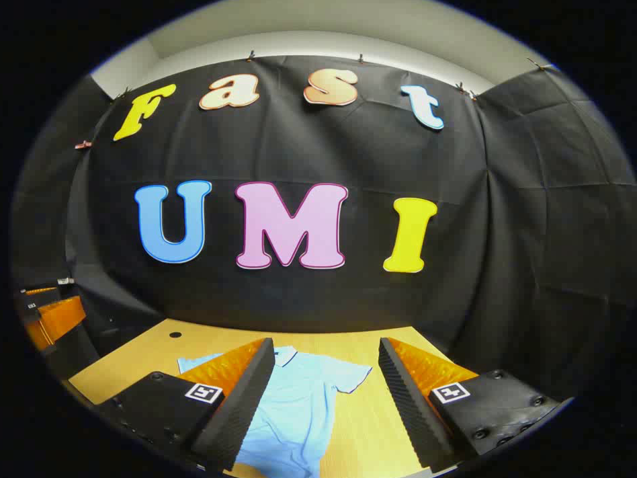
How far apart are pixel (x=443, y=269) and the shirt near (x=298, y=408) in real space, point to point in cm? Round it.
76

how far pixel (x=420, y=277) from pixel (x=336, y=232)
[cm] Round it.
40

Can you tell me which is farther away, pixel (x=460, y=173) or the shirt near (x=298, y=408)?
pixel (x=460, y=173)

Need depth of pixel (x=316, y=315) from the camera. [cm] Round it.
77

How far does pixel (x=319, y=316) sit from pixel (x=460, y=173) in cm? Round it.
87

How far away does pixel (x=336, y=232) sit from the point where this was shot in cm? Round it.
70

